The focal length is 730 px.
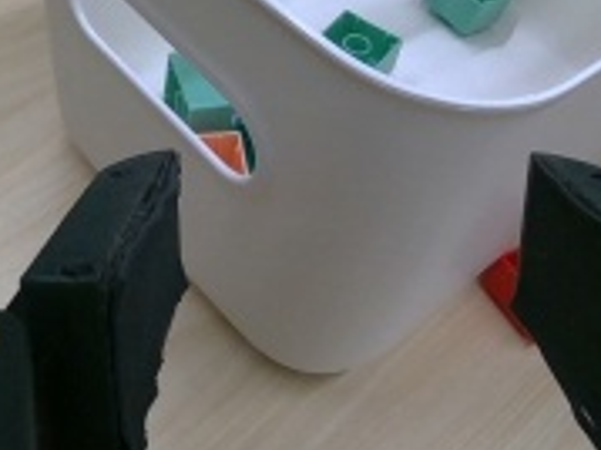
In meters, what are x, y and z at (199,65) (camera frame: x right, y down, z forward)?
(-0.025, -0.039, 0.177)

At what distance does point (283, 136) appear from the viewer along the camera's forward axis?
165 mm

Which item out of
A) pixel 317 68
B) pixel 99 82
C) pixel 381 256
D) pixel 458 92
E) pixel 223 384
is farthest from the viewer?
pixel 458 92

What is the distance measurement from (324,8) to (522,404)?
8.45 inches

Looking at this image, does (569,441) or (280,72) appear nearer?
(280,72)

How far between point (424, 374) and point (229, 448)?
76mm

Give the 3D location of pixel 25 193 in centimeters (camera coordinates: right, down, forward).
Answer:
(-10.7, -1.3, 28.2)

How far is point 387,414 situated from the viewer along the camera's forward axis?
258 millimetres

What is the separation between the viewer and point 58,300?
72mm

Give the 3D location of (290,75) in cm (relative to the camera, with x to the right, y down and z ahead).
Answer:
(-0.2, -3.1, 15.1)

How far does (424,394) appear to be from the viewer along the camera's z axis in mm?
265

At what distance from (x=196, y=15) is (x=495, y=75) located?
239mm

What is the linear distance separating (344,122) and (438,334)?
152 mm

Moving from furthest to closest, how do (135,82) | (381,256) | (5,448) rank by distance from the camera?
(135,82) > (381,256) > (5,448)

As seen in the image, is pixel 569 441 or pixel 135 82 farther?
pixel 569 441

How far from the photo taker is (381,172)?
15.6 centimetres

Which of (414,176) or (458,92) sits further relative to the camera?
(458,92)

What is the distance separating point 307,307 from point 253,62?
0.081 m

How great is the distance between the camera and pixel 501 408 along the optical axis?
26.8 cm

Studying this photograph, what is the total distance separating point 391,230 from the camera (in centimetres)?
17.3

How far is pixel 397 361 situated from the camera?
271 millimetres

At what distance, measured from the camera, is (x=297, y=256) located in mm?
196

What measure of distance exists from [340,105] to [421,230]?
44 mm
